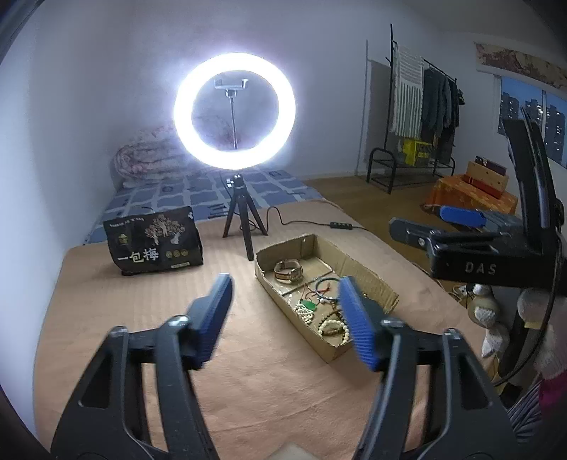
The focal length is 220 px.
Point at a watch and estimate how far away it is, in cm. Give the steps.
Pixel: (286, 270)
Opposite edges: (273, 271), (302, 271)
Apparent size = 302 - 273 = 29 px
True size ≈ 6.4 cm
Distance = focal length × true size / apparent size = 220 × 6.4 / 29 = 48.6 cm
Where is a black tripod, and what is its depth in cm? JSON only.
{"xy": [241, 197], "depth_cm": 50.8}
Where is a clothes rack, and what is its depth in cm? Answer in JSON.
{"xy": [428, 174], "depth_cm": 253.8}
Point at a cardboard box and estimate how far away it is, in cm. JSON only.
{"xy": [319, 257], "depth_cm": 51.5}
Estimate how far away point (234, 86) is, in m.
0.367
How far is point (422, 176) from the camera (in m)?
2.458
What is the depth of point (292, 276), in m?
0.438
